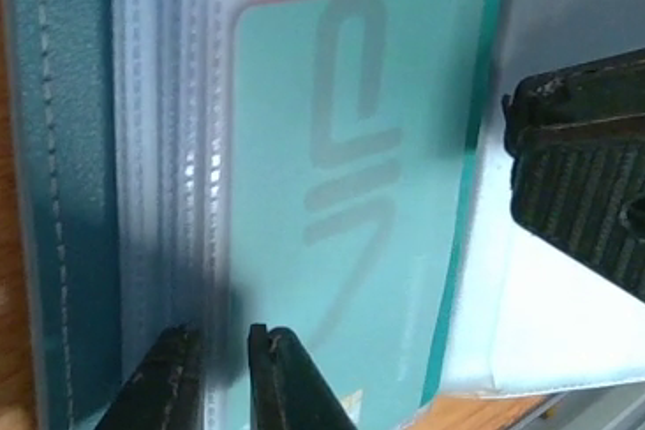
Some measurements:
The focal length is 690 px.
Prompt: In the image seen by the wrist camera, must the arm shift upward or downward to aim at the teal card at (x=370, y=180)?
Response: Up.

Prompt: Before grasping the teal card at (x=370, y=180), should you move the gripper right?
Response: Yes.

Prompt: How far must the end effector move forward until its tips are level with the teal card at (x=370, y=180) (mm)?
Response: 20 mm.

